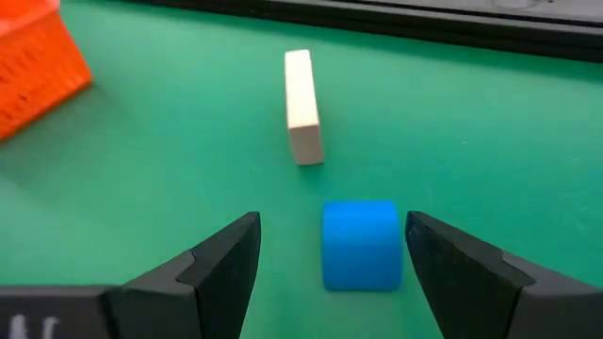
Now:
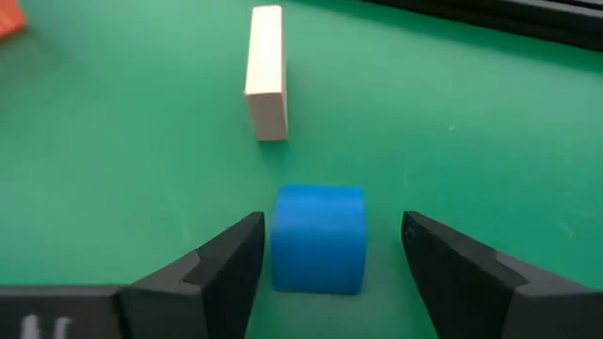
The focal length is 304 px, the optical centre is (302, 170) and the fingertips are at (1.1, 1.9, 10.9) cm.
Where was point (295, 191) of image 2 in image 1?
[336, 206]
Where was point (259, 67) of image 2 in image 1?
[297, 104]
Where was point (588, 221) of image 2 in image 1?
[597, 219]
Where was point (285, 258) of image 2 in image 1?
[331, 262]
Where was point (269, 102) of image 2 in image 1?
[308, 132]
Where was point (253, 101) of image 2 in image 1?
[294, 133]
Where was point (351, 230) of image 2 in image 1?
[385, 236]
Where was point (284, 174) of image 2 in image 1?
[324, 192]
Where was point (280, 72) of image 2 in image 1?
[315, 107]
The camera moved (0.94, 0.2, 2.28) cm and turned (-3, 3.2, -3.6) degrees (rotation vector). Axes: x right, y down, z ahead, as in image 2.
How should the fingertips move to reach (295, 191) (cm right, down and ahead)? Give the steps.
Same point in image 1: (336, 206)
Lens distortion: small
With the camera's turn undone = (336, 206) rotated by (3, -3.2, 3.6) degrees = (317, 191)
Shift in x = 317 − 295 = 22 px
Pixels from centre = 317 − 302 = 15 px
Depth = (focal length × move right − pixels from centre × move ahead) ÷ shift = (304 × 0.94 − 15 × 2.28) ÷ 22 = (285.76 − 34.2) ÷ 22 = 251.56 ÷ 22 = 11.4 cm
Right of the camera = (x − centre x) × depth ÷ focal length = (295 − 302) × 11.4 ÷ 304 = -0.3 cm
Down from the camera = (y − centre y) × depth ÷ focal length = (191 − 170) × 11.4 ÷ 304 = 0.8 cm
Offset = (right, down, depth) − fingertips = (-0.3, 0.8, 11.4) − (1.1, 1.9, 10.9) = (-1.4, -1.1, 0.5) cm
If I closed now, would that point be between the fingertips? maybe
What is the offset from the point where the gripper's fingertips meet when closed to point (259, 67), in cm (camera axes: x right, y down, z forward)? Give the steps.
Same point in image 1: (297, 104)
Lens distortion: small
With the camera's turn undone = (297, 104) rotated by (3, -3.2, 3.6) degrees = (285, 86)
Shift in x = 285 − 259 = 26 px
Pixels from centre = 285 − 302 = -17 px
Depth = (focal length × move right − pixels from centre × move ahead) ÷ shift = (304 × 0.94 − (-17) × 2.28) ÷ 26 = (285.76 − (-38.76)) ÷ 26 = 324.52 ÷ 26 = 12.5 cm
Right of the camera = (x − centre x) × depth ÷ focal length = (259 − 302) × 12.5 ÷ 304 = -1.8 cm
Down from the camera = (y − centre y) × depth ÷ focal length = (67 − 170) × 12.5 ÷ 304 = -4.2 cm
Offset = (right, down, depth) − fingertips = (-1.8, -4.2, 12.5) − (1.1, 1.9, 10.9) = (-2.9, -6.1, 1.6) cm
If I closed now, would that point be between the fingertips? no
